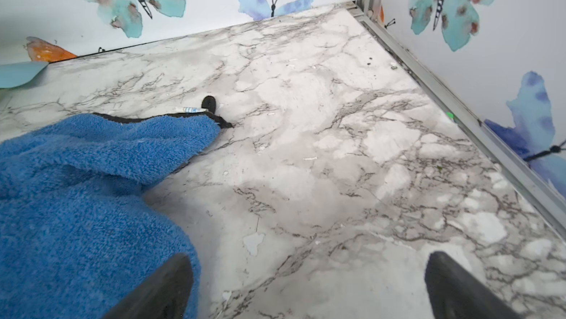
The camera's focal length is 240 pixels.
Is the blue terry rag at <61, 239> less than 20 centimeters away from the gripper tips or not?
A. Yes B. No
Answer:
A
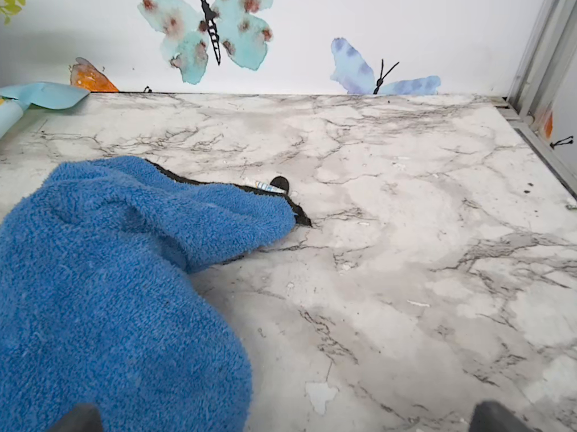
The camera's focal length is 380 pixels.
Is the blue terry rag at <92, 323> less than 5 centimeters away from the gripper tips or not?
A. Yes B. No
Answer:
B
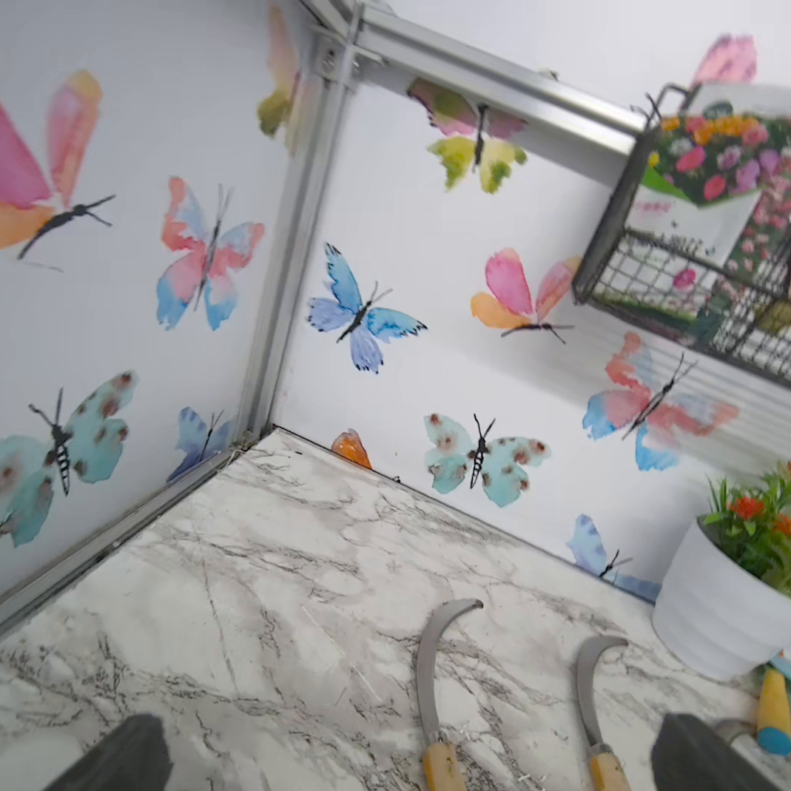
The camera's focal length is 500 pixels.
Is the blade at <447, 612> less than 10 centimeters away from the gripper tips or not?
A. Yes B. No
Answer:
B
